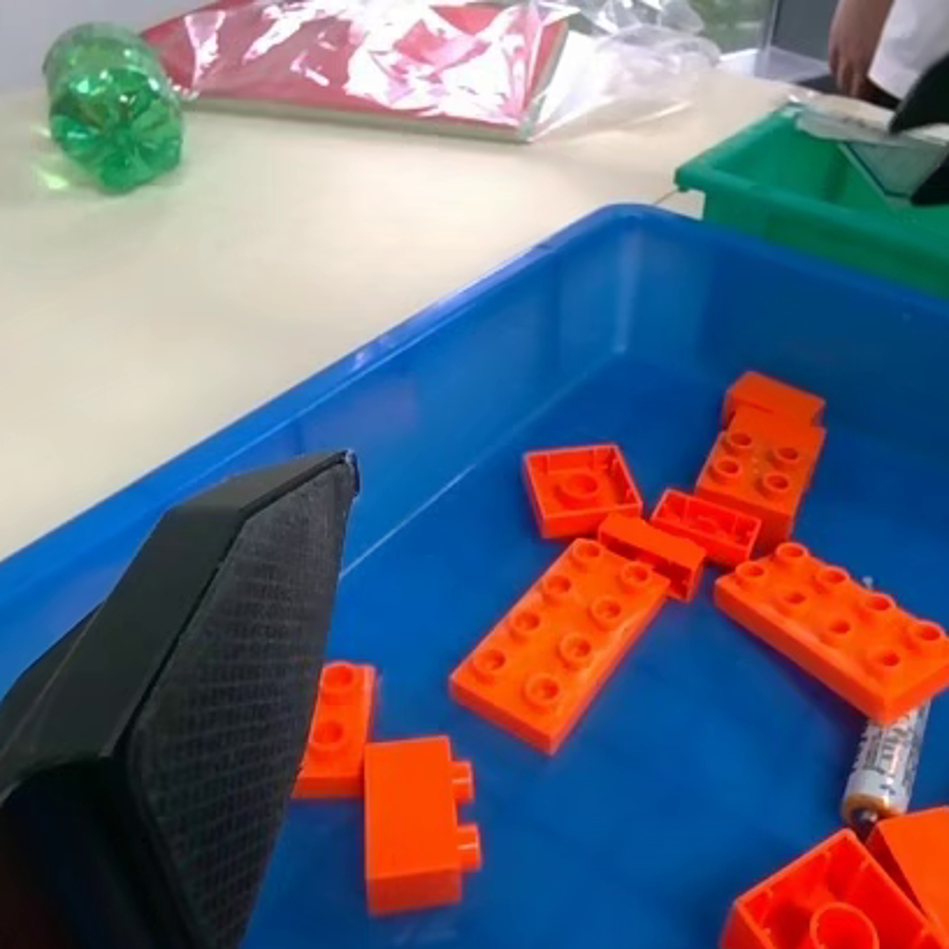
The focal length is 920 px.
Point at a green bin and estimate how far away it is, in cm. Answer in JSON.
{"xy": [785, 198], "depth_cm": 31.9}
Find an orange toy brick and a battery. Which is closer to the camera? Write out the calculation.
Orange toy brick: at (882, 657), depth ≈ 21.6 cm
Battery: at (878, 792), depth ≈ 19.4 cm
Compare the depths: 19.4 < 21.6
Closer to the camera: battery
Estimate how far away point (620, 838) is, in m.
0.195
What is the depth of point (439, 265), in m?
0.414
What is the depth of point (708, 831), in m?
0.198
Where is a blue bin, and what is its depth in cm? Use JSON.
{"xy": [697, 778], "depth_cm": 20.8}
